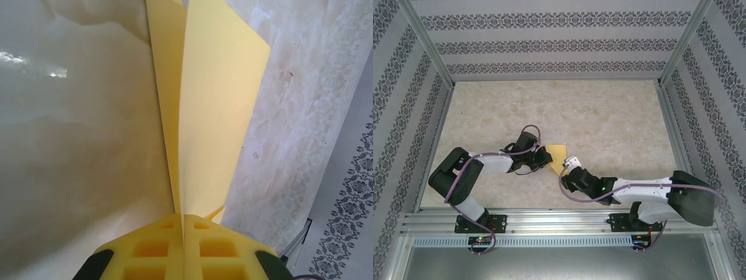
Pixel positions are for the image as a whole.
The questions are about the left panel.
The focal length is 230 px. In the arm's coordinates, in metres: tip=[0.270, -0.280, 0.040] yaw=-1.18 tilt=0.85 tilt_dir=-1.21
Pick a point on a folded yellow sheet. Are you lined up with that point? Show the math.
Folded yellow sheet: pixel (212, 116)
Going straight down, the gripper lands at: (144, 197)
Offset right in the image ≈ 0.047 m
Offset up in the image ≈ 0.028 m
Image right, in the arm's axes = (cos(yaw), sin(yaw)) = (cos(-1.18), sin(-1.18)) = (0.381, -0.925)
Image up, in the arm's axes = (-sin(yaw), cos(yaw)) = (0.925, 0.381)
Move = offset right · image right + offset up · image up = 0.047 · (0.381, -0.925) + 0.028 · (0.925, 0.381) = (0.044, -0.033) m
New position = tip + move = (0.270, -0.280) + (0.044, -0.033) = (0.314, -0.313) m
Distance to move = √(0.044² + (-0.033)²) = 0.055 m
Lined up (within 0.02 m)? 0.055 ≥ 0.02, so no
